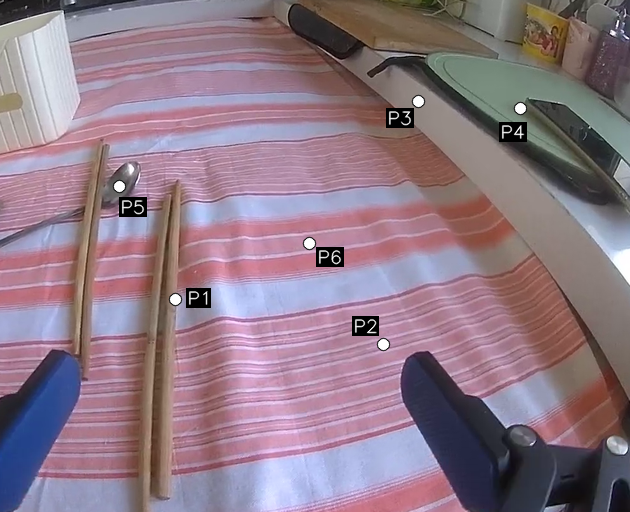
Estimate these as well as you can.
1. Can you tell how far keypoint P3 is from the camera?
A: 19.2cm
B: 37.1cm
B: 37.1cm
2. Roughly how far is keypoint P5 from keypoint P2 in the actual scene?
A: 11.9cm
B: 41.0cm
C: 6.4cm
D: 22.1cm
D: 22.1cm
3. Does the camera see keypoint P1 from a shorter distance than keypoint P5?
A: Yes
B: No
A: Yes
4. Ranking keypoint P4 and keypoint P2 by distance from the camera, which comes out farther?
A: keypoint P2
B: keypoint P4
B: keypoint P4
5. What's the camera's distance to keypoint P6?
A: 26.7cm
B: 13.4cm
A: 26.7cm
